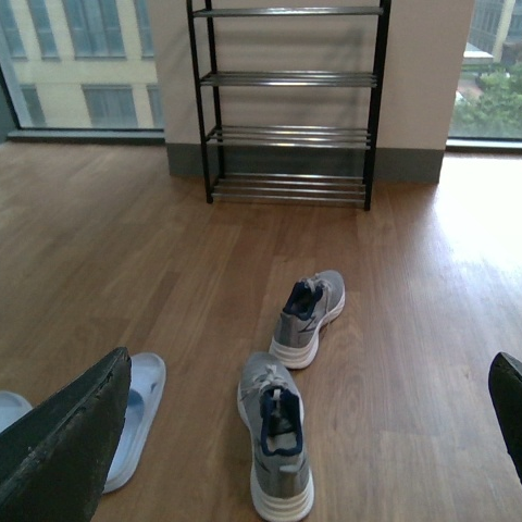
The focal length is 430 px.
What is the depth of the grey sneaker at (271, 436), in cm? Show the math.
Actual size ≈ 6.5 cm
Edge pixels: (251, 440), (302, 432)
Size in the image = √((302 − 251)² + (440 − 432)²) = 52 px
Depth = focal length × actual size / size in the image = 430 × 6.5 / 52 = 53.8 cm
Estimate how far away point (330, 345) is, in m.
0.820
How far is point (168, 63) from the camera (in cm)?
137.2
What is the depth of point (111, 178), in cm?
153.7
